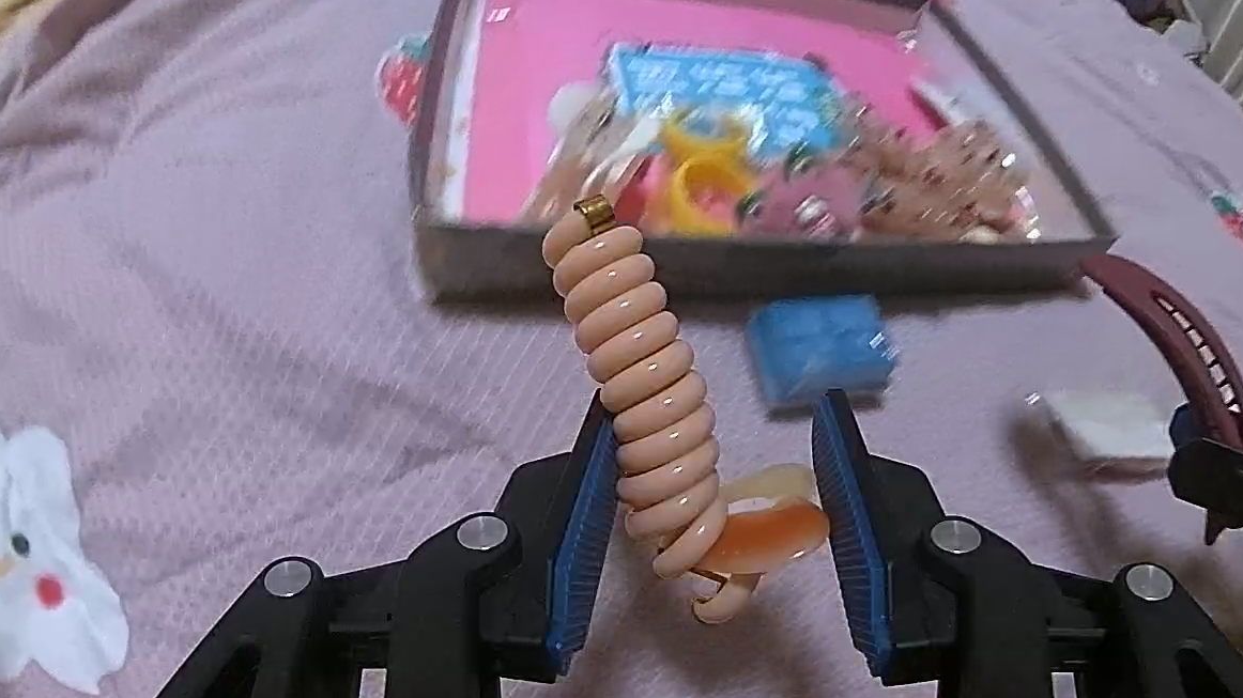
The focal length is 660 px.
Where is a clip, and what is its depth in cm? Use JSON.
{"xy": [1183, 337], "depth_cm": 15.5}
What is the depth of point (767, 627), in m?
0.16
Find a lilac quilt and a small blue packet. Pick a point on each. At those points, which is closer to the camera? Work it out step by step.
Lilac quilt: pixel (183, 214), depth ~ 18.6 cm
Small blue packet: pixel (825, 347), depth ~ 20.8 cm
Depths: 18.6 < 20.8
Closer to the camera: lilac quilt
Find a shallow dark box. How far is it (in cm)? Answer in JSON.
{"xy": [761, 273], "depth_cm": 22.4}
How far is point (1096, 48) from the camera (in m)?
0.56
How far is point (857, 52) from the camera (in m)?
0.39
